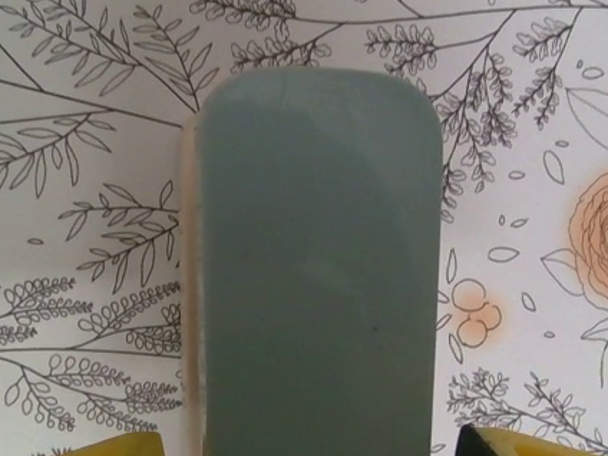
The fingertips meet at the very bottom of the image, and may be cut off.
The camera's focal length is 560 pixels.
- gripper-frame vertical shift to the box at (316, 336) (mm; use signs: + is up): 31
